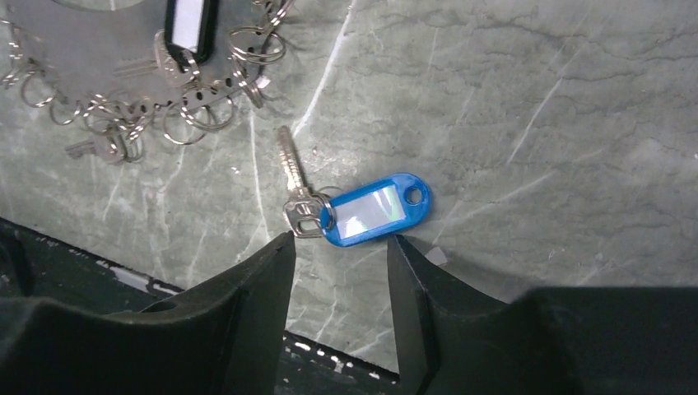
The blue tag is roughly 22 millimeters across.
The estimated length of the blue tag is 50 millimeters.
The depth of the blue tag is 146 millimeters.
